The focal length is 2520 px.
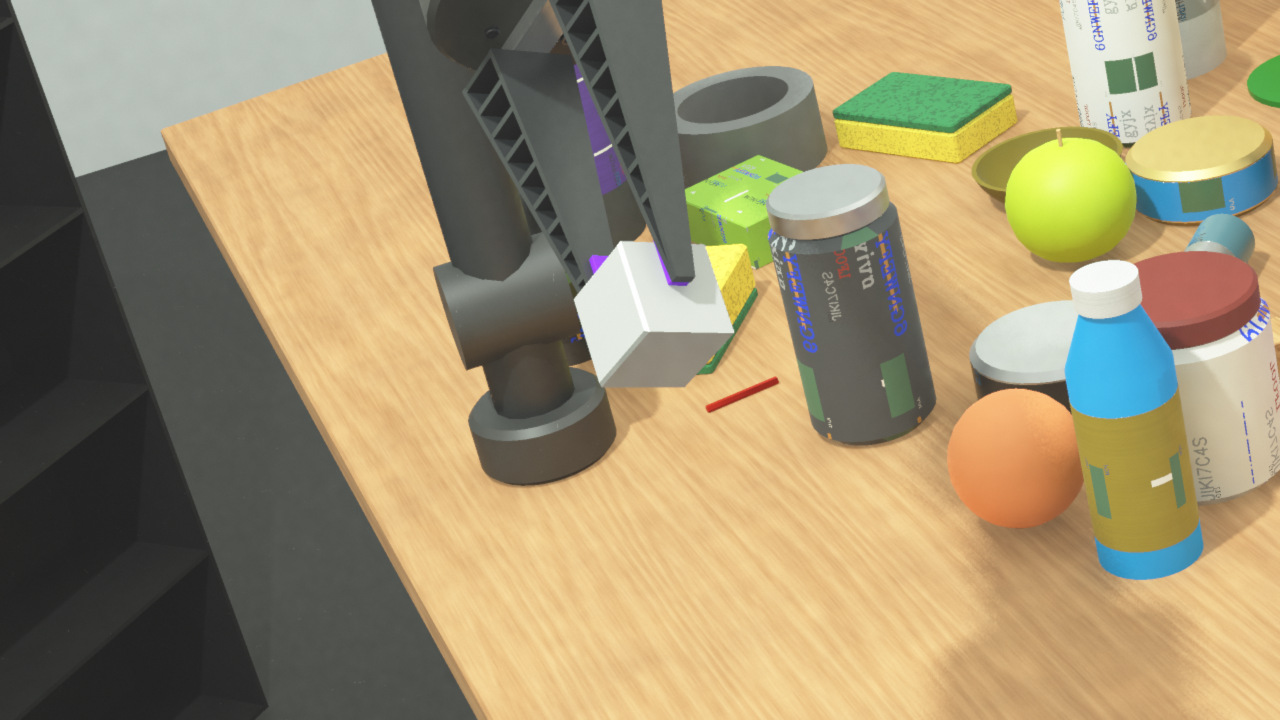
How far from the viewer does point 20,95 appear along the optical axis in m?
2.501

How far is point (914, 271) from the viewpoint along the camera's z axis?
149.3 centimetres

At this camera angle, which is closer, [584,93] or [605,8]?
[605,8]

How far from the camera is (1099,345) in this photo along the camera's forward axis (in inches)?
43.62

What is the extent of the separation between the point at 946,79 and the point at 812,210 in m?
0.439

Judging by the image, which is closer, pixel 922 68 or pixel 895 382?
pixel 895 382

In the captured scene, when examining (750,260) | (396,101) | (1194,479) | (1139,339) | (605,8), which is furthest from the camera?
(396,101)

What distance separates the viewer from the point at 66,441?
100.45 inches

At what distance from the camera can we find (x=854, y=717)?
3.645ft

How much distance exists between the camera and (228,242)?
179.8 centimetres

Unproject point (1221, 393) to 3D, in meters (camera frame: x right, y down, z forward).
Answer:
(0.268, 0.015, 1.162)

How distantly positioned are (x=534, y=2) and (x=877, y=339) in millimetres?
490

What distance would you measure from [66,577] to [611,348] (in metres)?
2.073

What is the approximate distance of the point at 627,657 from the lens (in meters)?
1.197

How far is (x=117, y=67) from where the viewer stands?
4.512m

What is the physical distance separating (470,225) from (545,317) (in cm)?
6.3

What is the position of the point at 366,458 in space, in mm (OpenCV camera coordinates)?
(-157, 56, 1446)
